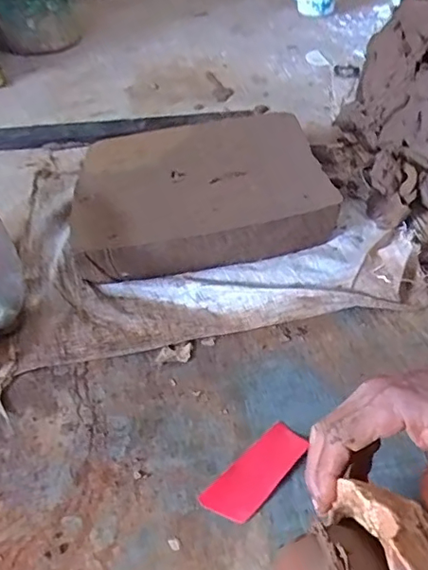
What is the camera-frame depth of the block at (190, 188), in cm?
75.9
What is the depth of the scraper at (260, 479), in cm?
50.6
